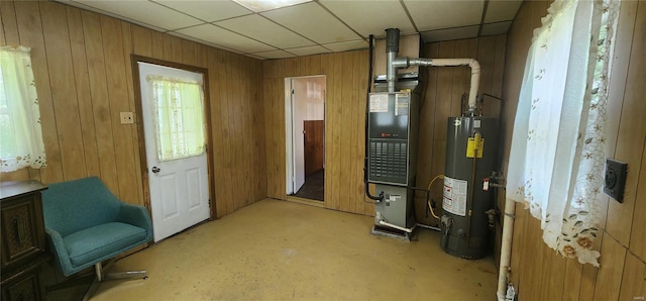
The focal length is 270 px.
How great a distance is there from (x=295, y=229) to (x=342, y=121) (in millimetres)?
1543

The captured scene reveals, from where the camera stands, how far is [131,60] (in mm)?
2613

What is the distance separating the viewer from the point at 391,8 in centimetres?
218

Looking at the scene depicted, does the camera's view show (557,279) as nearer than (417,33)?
Yes

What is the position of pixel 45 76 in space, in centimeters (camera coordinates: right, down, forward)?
(-209, -56, 207)

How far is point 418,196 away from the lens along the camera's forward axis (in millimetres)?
3416

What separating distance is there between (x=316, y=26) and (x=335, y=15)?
329 millimetres

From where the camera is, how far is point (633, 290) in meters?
0.69

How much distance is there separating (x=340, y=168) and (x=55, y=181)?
2.90 metres

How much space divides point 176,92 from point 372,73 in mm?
2213

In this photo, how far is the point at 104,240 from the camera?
2.05 meters

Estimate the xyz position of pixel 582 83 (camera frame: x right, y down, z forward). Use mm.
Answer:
(813, -210, 858)

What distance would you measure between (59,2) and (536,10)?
11.1ft

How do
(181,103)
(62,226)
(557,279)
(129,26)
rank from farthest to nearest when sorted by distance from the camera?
(181,103), (129,26), (62,226), (557,279)

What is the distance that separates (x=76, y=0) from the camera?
6.77 feet

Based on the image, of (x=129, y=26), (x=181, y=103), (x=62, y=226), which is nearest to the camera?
(x=62, y=226)

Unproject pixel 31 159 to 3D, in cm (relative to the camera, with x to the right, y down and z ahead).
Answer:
(-213, 6, 201)

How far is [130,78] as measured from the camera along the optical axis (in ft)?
8.61

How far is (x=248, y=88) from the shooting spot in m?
4.04

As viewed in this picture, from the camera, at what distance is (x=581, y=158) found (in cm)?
84

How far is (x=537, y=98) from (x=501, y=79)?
1862mm

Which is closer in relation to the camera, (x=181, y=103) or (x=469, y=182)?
(x=469, y=182)
